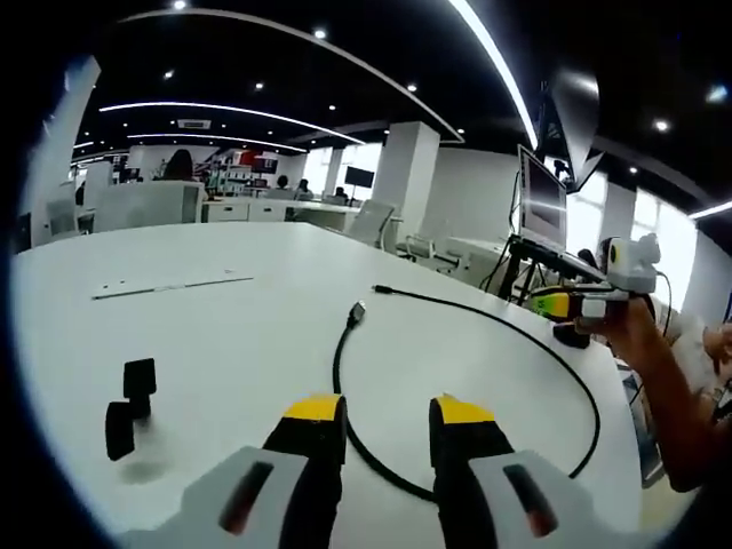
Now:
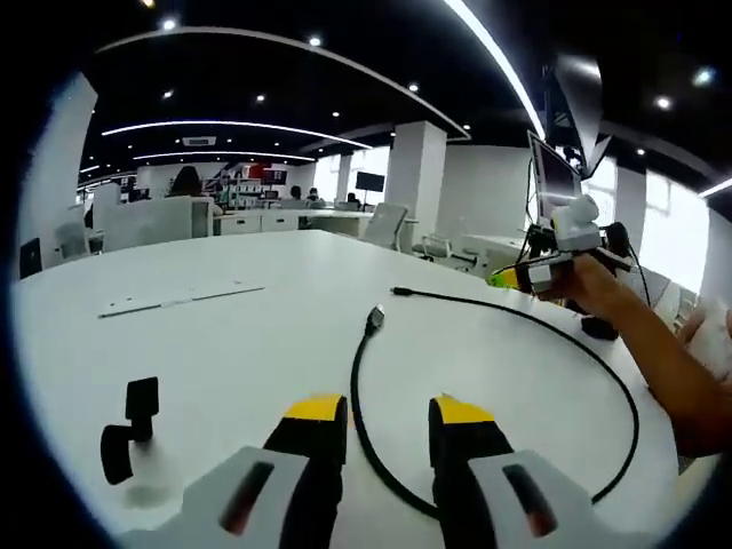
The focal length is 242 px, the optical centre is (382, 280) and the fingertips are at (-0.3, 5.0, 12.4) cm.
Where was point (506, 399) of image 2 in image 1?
[486, 397]
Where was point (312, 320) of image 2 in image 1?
[299, 312]
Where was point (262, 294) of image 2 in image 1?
[251, 284]
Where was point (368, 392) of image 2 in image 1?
[350, 383]
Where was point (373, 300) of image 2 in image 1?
[355, 296]
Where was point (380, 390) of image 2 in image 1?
[363, 382]
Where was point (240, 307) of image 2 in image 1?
[230, 296]
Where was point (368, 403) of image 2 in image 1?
[350, 391]
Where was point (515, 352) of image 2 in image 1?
[487, 353]
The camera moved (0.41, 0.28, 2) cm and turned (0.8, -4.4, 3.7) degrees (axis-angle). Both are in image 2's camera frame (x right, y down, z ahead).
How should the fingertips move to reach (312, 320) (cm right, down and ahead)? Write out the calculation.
Match in image 1: (299, 312)
Lens distortion: small
With the camera's turn undone = (299, 312) rotated by (-0.8, 4.4, -3.7) degrees = (321, 319)
Parallax in x = 321 - 312 = 9 px, too small to triangulate
Estimated depth ≈ 27.1 cm
Right of the camera ≈ -8.1 cm
Down from the camera ≈ 4.6 cm
From the fingertips = (right, down, depth) - fingertips = (-8.1, 4.6, 27.1) - (-0.3, 5.0, 12.4) = (-7.8, -0.4, 14.7) cm
Between the fingers? no
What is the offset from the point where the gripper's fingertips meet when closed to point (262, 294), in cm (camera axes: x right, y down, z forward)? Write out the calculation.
Match in image 1: (251, 284)
Lens distortion: too large to triangulate
Estimated depth ≈ 31.9 cm
Right of the camera ≈ -17.4 cm
Down from the camera ≈ 2.0 cm
From the fingertips = (right, down, depth) - fingertips = (-17.4, 2.0, 31.9) - (-0.3, 5.0, 12.4) = (-17.1, -3.0, 19.5) cm
Between the fingers? no
